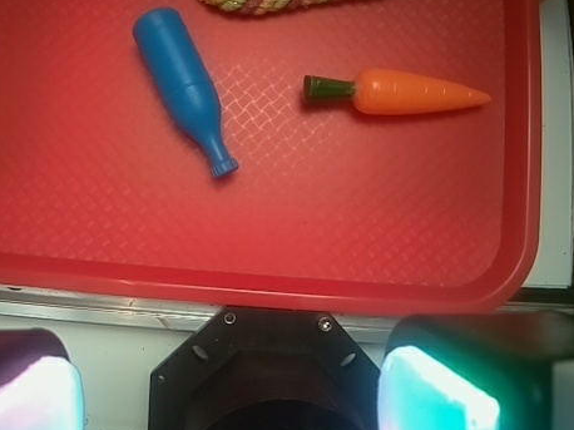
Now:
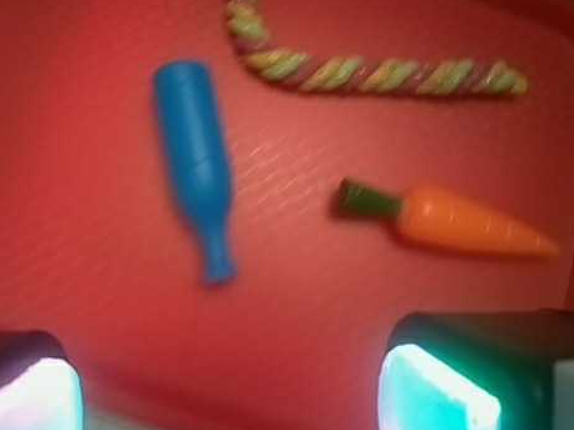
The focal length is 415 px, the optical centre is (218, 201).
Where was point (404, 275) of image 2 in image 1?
[370, 144]
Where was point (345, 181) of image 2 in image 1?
[306, 77]
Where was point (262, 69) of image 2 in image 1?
[221, 3]
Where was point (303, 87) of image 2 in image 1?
[258, 11]
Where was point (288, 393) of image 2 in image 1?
[299, 256]
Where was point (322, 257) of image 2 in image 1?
[302, 145]
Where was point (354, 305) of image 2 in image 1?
[335, 176]
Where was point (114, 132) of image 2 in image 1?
[112, 83]
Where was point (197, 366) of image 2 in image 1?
[223, 252]
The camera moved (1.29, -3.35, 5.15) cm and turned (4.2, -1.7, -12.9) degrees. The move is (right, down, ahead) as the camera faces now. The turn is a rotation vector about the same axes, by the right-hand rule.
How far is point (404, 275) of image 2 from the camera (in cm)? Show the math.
In image 1: (370, 144)
Lens distortion: small
With the camera's turn undone = (370, 144) rotated by (-4.2, 1.7, 12.9) degrees = (389, 211)
Parallax in y = 211 - 275 = -64 px
Pixels from centre = 211 - 201 = 10 px
Depth = (focal length * move down - pixels from centre * move ahead) / parallax = (415 * (-3.35) - 10 * 5.15) / (-64) = (-1390.25 - 51.5) / (-64) = -1441.75 / (-64) = 22.5 cm
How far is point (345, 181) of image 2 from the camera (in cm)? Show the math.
In image 1: (306, 77)
Lens distortion: small
With the camera's turn undone = (306, 77) rotated by (-4.2, 1.7, 12.9) degrees = (339, 132)
Parallax in y = 132 - 181 = -49 px
Pixels from centre = 132 - 201 = -69 px
Depth = (focal length * move down - pixels from centre * move ahead) / parallax = (415 * (-3.35) - (-69) * 5.15) / (-49) = (-1390.25 - (-355.35)) / (-49) = -1034.9 / (-49) = 21.1 cm
